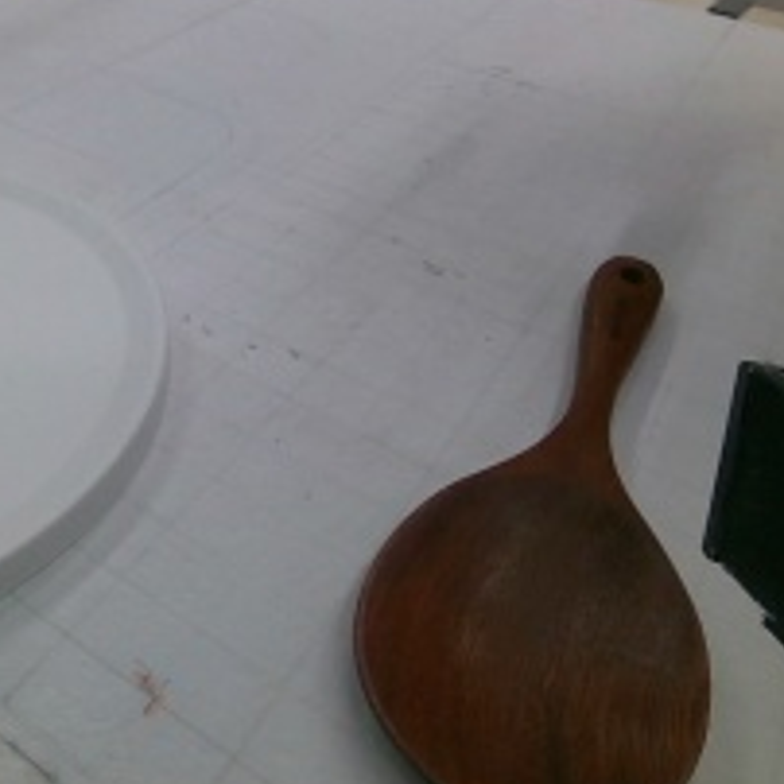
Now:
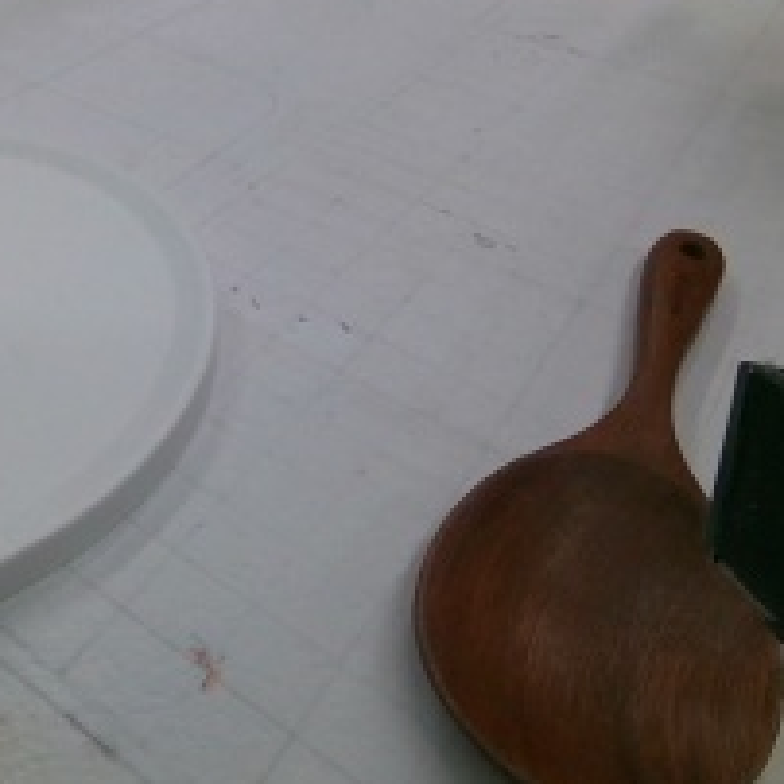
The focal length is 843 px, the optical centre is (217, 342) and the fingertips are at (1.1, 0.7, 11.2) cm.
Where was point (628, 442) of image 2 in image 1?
[566, 463]
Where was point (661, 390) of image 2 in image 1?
[599, 412]
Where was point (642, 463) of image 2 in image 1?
[578, 483]
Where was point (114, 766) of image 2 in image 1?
out of view
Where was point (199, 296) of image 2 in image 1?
[151, 325]
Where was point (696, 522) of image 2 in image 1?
[631, 538]
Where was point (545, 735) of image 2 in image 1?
[479, 752]
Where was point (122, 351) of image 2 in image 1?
[72, 379]
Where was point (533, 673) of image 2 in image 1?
[470, 692]
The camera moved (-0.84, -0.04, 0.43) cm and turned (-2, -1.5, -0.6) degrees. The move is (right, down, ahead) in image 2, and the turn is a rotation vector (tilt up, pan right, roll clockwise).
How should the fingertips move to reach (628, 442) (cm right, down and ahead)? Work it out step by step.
Same point in image 1: (566, 463)
Lens distortion: small
Corrected for the turn = (566, 463) rotated by (2, 1.5, 0.6) degrees = (589, 438)
Shift in x = 589 - 628 = -39 px
Pixels from centre = 589 - 217 = 372 px
Depth = (focal length * move right - pixels from centre * move ahead) / shift = (843 * (-0.84) - 372 * 0.43) / (-39) = (-708.12 - 159.96) / (-39) = -868.08 / (-39) = 22.3 cm
Right of the camera = (x - centre x) * depth / focal length = (628 - 217) * 22.3 / 843 = 10.9 cm
Down from the camera = (y - centre y) * depth / focal length = (442 - 342) * 22.3 / 843 = 2.6 cm
From the fingertips = (right, down, depth) - fingertips = (10.9, 2.6, 22.3) - (1.1, 0.7, 11.2) = (9.8, 1.9, 11.1) cm
Between the fingers? no
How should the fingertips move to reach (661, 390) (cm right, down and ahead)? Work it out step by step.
Same point in image 1: (599, 412)
Lens distortion: small
Corrected for the turn = (599, 412) rotated by (2, 1.5, 0.6) degrees = (624, 387)
Shift in x = 624 - 661 = -37 px
Pixels from centre = 624 - 217 = 407 px
Depth = (focal length * move right - pixels from centre * move ahead) / shift = (843 * (-0.84) - 407 * 0.43) / (-37) = (-708.12 - 175.01) / (-37) = -883.13 / (-37) = 23.9 cm
Right of the camera = (x - centre x) * depth / focal length = (661 - 217) * 23.9 / 843 = 12.6 cm
Down from the camera = (y - centre y) * depth / focal length = (390 - 342) * 23.9 / 843 = 1.4 cm
From the fingertips = (right, down, depth) - fingertips = (12.6, 1.4, 23.9) - (1.1, 0.7, 11.2) = (11.5, 0.7, 12.7) cm
Between the fingers? no
